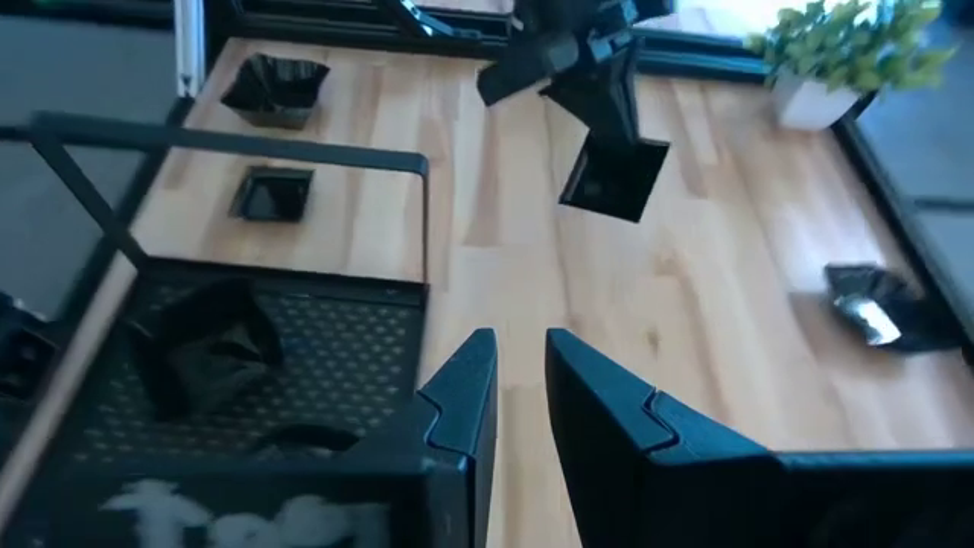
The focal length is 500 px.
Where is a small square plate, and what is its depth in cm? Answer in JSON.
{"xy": [276, 187], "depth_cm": 44.9}
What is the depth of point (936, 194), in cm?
179.6
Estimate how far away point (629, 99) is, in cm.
34.0
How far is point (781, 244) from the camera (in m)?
0.484
